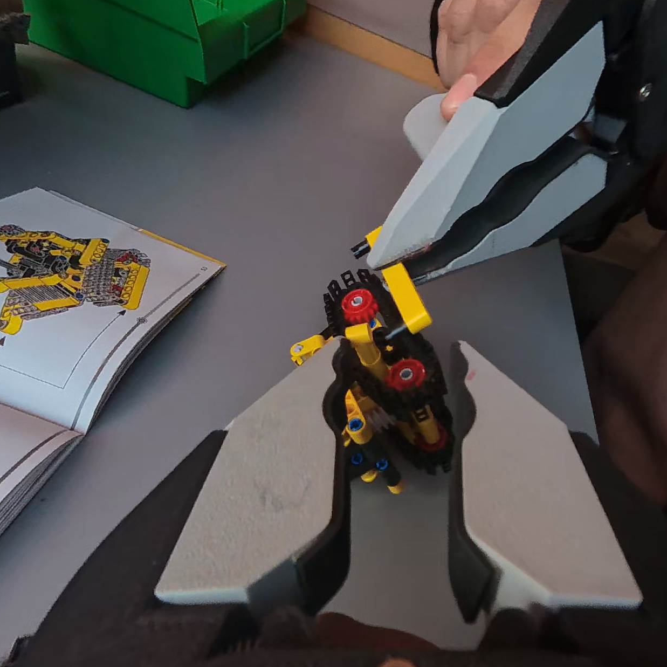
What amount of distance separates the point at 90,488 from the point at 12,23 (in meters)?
0.238

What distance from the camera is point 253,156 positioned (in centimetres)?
34.3

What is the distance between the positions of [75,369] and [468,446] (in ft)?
0.558

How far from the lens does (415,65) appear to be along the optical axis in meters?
0.491

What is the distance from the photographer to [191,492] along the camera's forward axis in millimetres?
81

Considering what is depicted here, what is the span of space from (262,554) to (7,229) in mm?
230

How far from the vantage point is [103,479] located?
0.181 meters

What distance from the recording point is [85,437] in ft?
0.626

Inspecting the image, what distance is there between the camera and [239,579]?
6.4cm

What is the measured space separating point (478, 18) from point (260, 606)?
20.1 centimetres

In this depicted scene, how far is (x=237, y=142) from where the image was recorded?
1.146 feet

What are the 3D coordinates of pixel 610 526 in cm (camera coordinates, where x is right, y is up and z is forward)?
(4.6, -3.2, 6.3)

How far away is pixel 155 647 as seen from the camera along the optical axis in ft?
0.187

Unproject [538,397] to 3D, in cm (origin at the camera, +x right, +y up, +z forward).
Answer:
(12.9, -4.0, 25.2)

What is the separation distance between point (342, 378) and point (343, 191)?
25.5 centimetres

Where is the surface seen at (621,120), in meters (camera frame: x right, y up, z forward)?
(0.111, 0.081, 0.161)

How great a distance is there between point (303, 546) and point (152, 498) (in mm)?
31

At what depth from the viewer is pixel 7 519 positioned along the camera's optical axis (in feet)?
0.536
